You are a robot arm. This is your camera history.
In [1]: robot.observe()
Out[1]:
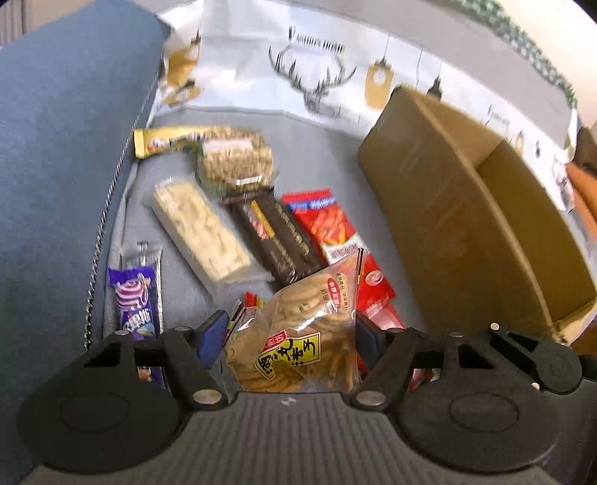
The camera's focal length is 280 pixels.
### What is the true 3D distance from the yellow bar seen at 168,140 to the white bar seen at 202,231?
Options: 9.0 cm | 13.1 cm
13.1 cm

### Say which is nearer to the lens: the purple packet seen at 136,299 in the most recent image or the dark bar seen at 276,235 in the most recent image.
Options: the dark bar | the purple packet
the purple packet

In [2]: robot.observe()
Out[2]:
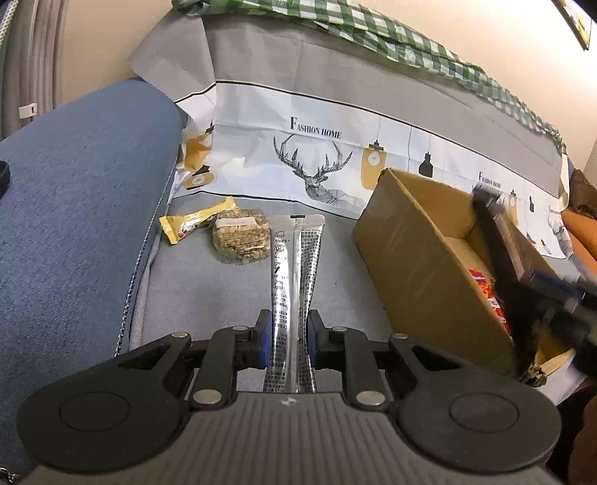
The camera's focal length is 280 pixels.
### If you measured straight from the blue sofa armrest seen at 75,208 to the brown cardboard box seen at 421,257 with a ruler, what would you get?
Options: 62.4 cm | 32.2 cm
32.2 cm

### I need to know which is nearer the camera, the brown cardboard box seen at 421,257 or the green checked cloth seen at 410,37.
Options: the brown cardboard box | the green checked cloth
the brown cardboard box

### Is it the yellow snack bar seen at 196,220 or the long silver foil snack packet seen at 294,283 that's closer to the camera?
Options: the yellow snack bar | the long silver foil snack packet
the long silver foil snack packet

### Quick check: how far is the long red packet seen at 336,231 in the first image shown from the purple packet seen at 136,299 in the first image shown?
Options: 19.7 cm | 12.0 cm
19.7 cm

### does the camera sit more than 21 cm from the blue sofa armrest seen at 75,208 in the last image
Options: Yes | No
No

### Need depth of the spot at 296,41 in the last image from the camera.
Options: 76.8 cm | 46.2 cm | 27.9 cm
46.2 cm

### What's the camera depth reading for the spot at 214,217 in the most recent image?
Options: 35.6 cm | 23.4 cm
35.6 cm

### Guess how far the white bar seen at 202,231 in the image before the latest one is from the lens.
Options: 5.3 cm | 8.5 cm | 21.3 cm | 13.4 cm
21.3 cm

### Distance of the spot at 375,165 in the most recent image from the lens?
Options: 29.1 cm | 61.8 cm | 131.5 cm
61.8 cm

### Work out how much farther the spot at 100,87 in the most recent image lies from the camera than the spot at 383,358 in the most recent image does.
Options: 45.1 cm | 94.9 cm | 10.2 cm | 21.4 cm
45.1 cm

